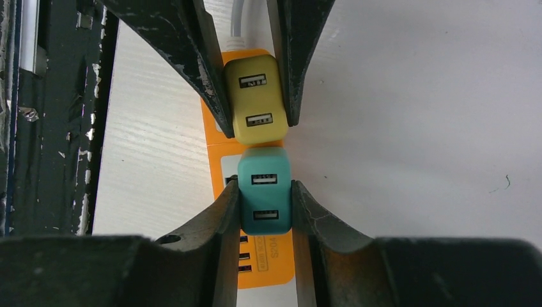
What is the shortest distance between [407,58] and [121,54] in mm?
205

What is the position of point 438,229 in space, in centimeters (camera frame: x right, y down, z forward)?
(13.2, 5.8, 21.4)

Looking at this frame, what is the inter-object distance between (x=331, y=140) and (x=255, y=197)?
95 mm

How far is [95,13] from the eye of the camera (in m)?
0.194

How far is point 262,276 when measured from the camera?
0.189m

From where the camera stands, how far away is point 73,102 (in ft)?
0.673

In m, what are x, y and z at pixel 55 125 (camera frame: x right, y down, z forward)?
(-0.163, -0.022, 0.208)

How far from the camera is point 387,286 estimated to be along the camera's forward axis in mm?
32

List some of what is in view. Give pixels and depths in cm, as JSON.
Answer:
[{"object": "teal plug", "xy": [265, 192], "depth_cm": 13.3}, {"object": "strip", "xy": [271, 262], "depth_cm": 18.7}, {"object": "yellow plug", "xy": [257, 98], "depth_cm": 12.6}]

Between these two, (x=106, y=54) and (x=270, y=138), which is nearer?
(x=270, y=138)

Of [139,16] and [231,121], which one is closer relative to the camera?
[139,16]

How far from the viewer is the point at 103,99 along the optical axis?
0.205 metres

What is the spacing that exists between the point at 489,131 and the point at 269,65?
7.05 inches

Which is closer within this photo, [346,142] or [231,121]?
[231,121]

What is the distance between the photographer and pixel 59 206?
21.9 cm

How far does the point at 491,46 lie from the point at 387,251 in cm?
22.7

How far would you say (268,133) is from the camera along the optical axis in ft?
0.425

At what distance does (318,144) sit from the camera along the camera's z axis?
0.675 feet
